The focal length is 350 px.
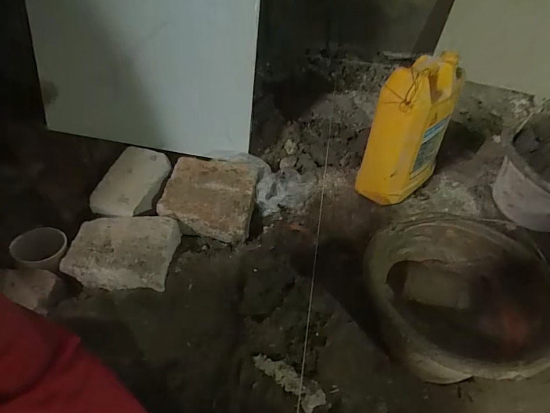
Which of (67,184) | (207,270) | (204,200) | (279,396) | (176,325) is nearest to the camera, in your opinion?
(279,396)

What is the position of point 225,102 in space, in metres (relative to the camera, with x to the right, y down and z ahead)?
(-0.164, -0.345, 1.174)

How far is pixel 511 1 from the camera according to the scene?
1109 millimetres

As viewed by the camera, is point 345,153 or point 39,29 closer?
point 345,153

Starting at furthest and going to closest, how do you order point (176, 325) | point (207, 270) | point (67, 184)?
point (67, 184) > point (207, 270) > point (176, 325)

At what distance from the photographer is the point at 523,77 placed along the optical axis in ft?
4.09

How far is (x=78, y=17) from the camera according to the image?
3.503ft

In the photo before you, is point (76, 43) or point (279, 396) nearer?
point (279, 396)

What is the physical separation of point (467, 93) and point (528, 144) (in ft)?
1.91

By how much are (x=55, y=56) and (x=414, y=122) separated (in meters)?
1.18

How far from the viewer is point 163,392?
19.93 inches

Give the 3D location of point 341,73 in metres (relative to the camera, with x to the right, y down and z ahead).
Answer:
(0.247, -0.497, 1.314)

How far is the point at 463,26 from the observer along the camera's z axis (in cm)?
119.5

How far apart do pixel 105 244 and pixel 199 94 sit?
621mm

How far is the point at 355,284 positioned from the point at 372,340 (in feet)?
0.33

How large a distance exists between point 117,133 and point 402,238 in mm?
1157

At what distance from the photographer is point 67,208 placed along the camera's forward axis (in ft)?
2.78

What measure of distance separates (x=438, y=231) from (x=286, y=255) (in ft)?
0.90

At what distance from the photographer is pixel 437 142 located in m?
0.77

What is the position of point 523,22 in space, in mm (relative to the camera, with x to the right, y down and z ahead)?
(809, -599, 1146)

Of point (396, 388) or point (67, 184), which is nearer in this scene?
point (396, 388)

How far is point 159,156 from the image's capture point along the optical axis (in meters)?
0.87

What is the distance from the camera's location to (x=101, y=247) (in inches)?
26.91
